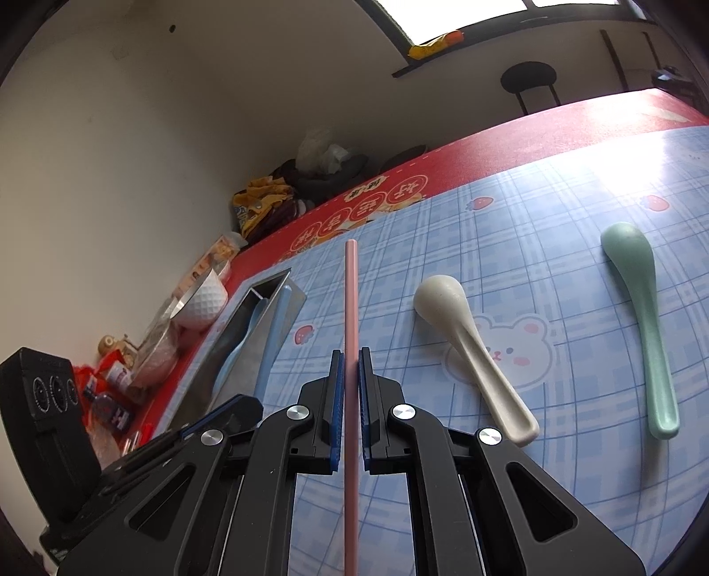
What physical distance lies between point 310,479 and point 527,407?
0.437 feet

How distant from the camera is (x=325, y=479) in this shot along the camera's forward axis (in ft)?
0.454

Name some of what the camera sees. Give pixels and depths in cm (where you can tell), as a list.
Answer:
- pink chopstick [351, 301]: 13.3 cm
- mint green spoon [643, 319]
- cream spoon [470, 350]: 13.9 cm

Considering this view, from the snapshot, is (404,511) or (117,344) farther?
(117,344)

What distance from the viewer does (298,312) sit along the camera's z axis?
305 millimetres

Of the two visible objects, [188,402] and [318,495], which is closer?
[318,495]

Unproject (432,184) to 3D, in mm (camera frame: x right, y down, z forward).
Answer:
(111, -148, 336)

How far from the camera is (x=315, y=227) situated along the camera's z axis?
505mm

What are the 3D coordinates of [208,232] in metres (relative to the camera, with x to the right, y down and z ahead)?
(-0.545, -0.240, 0.940)

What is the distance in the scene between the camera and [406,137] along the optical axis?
1023 mm

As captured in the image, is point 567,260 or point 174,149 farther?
point 174,149

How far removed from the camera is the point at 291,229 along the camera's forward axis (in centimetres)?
61.8

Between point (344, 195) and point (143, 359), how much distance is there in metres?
0.562

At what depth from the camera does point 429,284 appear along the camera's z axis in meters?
0.182

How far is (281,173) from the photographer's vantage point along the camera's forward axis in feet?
3.525

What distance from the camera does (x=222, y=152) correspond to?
103.4 centimetres

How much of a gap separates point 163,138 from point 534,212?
1247 mm

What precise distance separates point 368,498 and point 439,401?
0.219 feet
